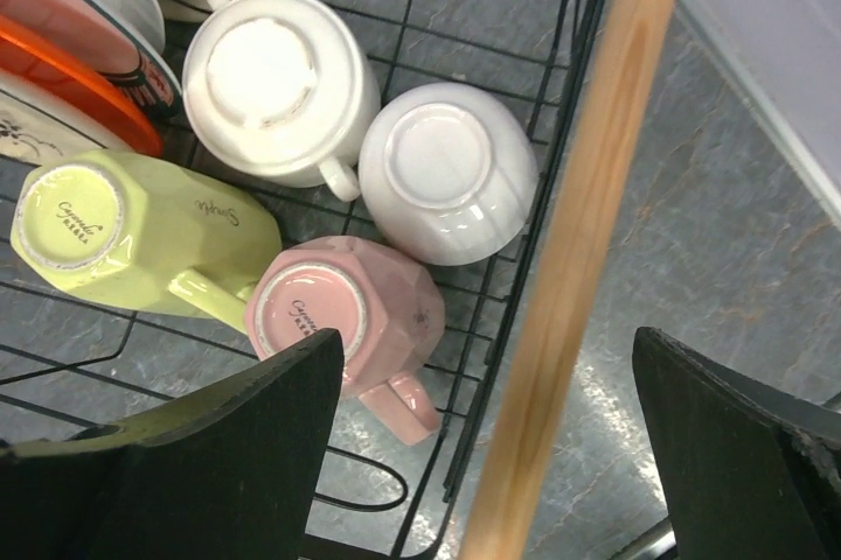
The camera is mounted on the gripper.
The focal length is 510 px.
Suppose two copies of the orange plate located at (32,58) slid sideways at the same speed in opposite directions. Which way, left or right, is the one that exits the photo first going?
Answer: left
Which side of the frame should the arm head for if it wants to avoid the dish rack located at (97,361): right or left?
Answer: right
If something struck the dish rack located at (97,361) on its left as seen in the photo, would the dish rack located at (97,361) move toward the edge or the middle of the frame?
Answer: the middle
